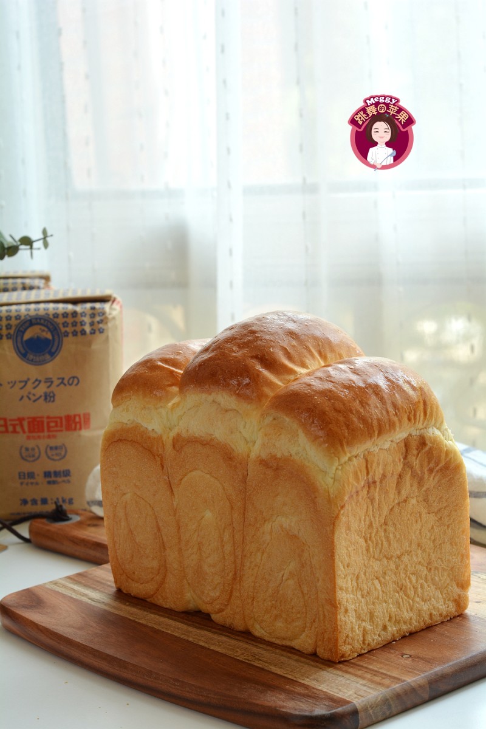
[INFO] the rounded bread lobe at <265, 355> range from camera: 65 centimetres
